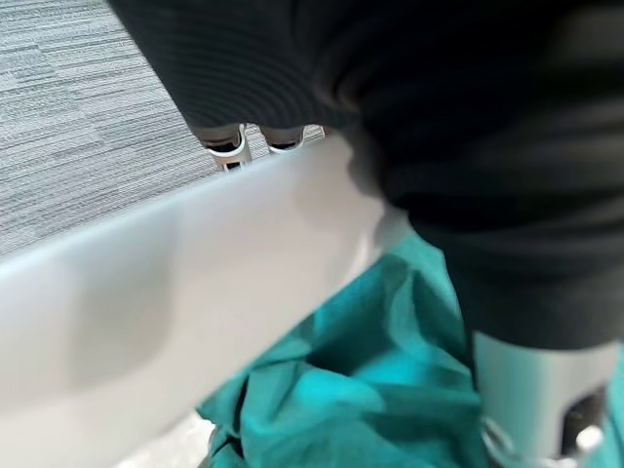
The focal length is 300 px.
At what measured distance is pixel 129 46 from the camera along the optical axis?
0.656m

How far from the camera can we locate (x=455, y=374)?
0.114 m

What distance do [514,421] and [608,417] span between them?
11.1 cm

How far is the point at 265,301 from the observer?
2.54 inches

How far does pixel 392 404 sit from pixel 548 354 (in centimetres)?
6.9

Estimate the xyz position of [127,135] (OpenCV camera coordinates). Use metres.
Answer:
(-0.369, -0.226, 0.586)

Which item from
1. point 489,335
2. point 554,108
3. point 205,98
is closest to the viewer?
point 554,108

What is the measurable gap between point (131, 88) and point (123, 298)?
754mm

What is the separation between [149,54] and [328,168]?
0.178ft

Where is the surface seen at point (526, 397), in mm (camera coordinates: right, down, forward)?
(42, 29, 61)

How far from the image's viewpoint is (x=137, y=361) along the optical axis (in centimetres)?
5.4

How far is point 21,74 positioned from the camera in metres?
0.545

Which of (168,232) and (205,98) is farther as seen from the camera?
(205,98)

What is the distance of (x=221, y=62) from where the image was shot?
7.0 centimetres

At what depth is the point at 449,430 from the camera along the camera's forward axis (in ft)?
0.350

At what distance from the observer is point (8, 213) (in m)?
0.469

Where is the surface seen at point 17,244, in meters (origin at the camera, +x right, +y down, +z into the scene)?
(-0.463, -0.012, 0.463)

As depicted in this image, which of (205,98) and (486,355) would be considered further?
(205,98)

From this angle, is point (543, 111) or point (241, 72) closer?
point (543, 111)

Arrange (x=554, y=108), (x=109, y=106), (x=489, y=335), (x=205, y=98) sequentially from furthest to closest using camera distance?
1. (x=109, y=106)
2. (x=205, y=98)
3. (x=489, y=335)
4. (x=554, y=108)

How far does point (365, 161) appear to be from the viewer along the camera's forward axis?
0.069 meters

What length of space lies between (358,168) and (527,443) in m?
0.070

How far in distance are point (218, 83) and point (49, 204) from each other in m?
0.591
